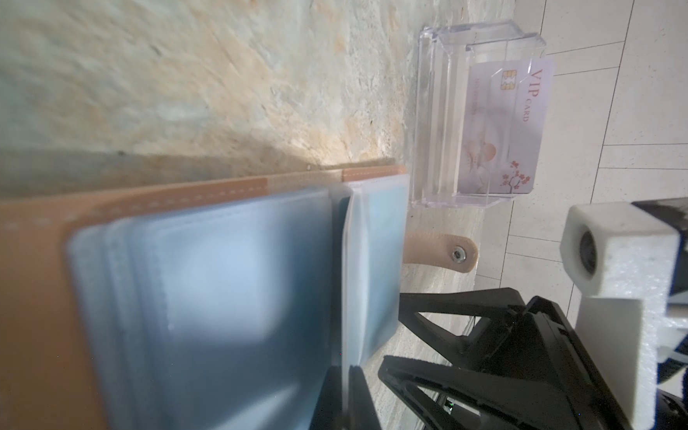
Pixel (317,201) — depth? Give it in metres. Around 0.091 metres.
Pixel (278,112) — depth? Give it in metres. Around 0.080 metres.
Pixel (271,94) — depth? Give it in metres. Around 0.077 metres.
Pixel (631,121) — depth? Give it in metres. Around 0.467 metres.
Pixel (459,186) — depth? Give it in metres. Around 0.206 metres.
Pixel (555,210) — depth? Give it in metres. Around 0.542 metres.
